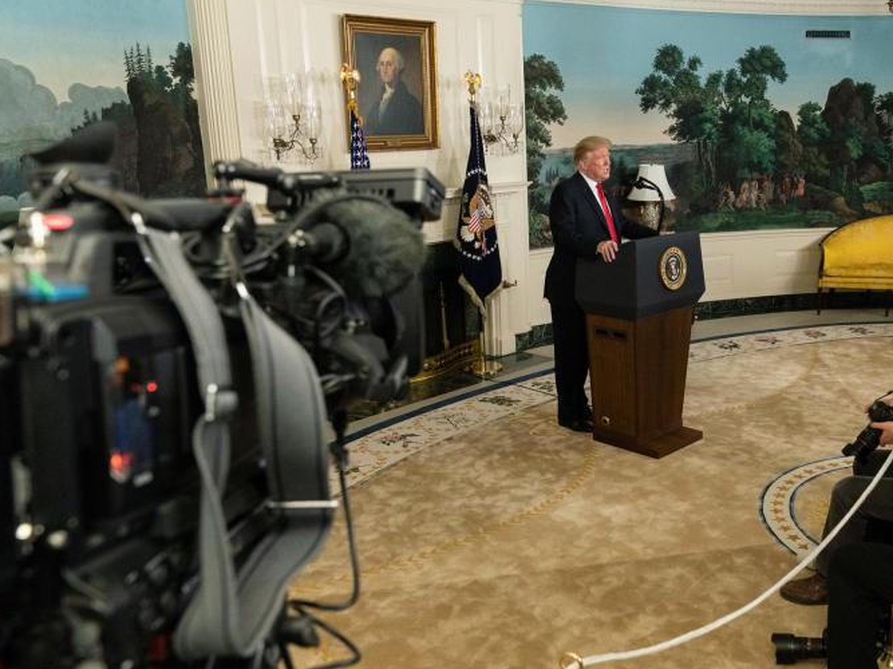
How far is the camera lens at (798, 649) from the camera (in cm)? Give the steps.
Endpoints: (772, 649), (826, 649)
Actual size: about 20.9 cm
Size in the image = 826 - 772 = 54 px
Focal length: about 850 px
Distance = focal length * actual size / size in the image = 850 * 20.9 / 54 = 329.0 cm
